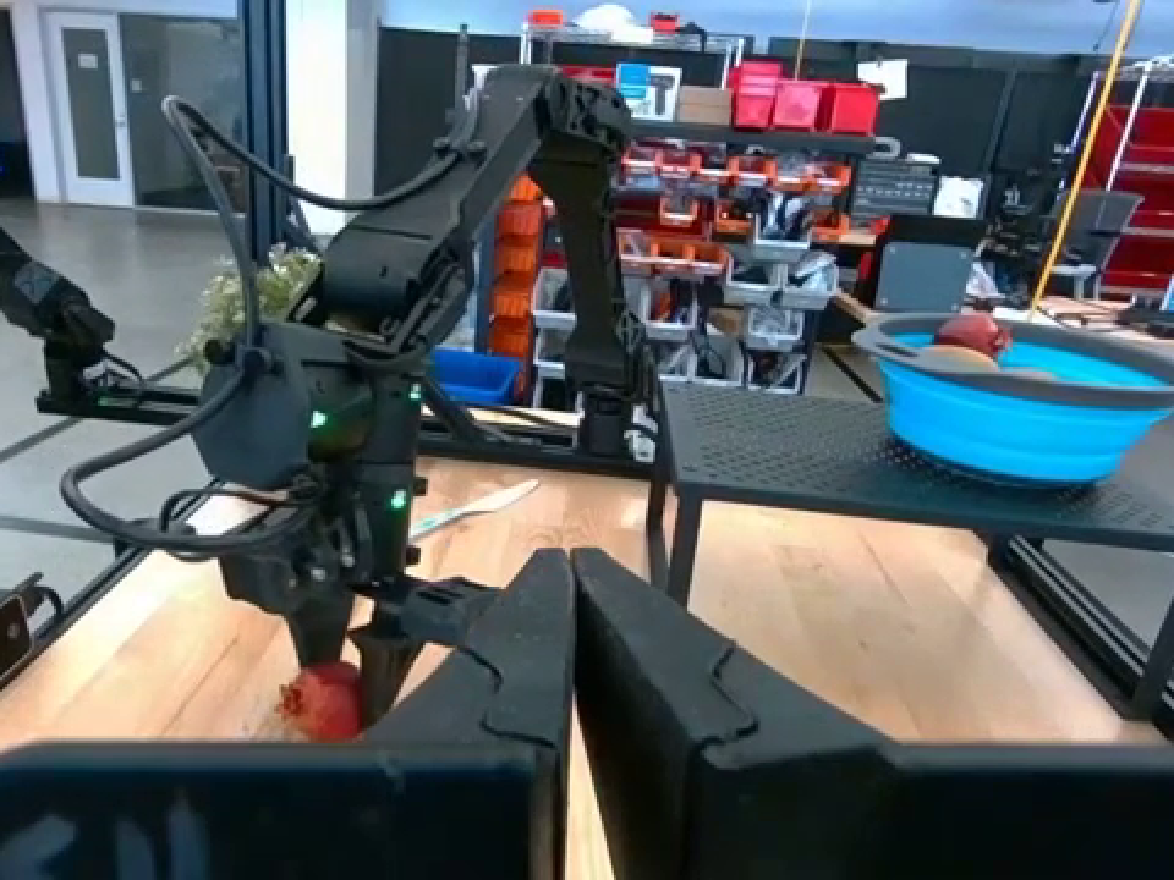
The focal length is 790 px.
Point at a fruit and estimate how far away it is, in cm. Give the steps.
Pixel: (319, 697)
Opposite edges: (280, 702), (358, 702)
Apparent span = 358 − 280 = 78 px
True span ≈ 4.4 cm
Distance from the camera = focal length × true span / apparent span = 790 × 4.4 / 78 = 44.6 cm
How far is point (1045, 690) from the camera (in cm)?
53.9
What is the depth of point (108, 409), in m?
0.886
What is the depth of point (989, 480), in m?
0.513
